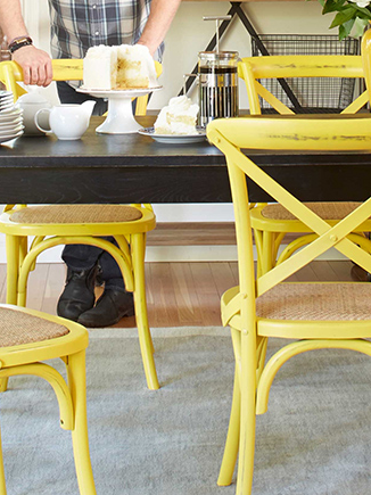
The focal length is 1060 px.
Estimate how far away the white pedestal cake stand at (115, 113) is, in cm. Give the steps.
Endpoints: (81, 88), (161, 87)
True size ≈ 19.0 cm
Apparent size = √((161 - 81)² + (88 - 87)²) = 80 px
Depth = focal length · true size / apparent size = 1060 · 19.0 / 80 = 251.8 cm
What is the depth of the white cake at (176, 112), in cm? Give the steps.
Endpoints: (154, 122), (196, 122)
True size ≈ 9.3 cm
Apparent size = 196 - 154 = 42 px
Depth = focal length · true size / apparent size = 1060 · 9.3 / 42 = 234.7 cm
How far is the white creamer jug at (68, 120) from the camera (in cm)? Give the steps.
Endpoints: (34, 118), (93, 110)
True size ≈ 13.3 cm
Apparent size = √((93 - 34)² + (118 - 110)²) = 60 px
Depth = focal length · true size / apparent size = 1060 · 13.3 / 60 = 235.0 cm
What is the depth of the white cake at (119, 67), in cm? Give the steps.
Endpoints: (82, 68), (155, 66)
True size ≈ 16.6 cm
Apparent size = √((155 - 82)² + (68 - 66)²) = 73 px
Depth = focal length · true size / apparent size = 1060 · 16.6 / 73 = 241.0 cm
